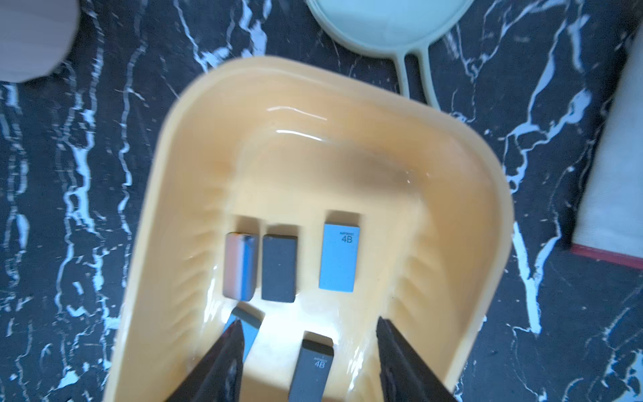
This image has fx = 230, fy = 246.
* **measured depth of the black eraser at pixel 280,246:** 0.160 meters
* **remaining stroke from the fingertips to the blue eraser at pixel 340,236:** 0.067 meters
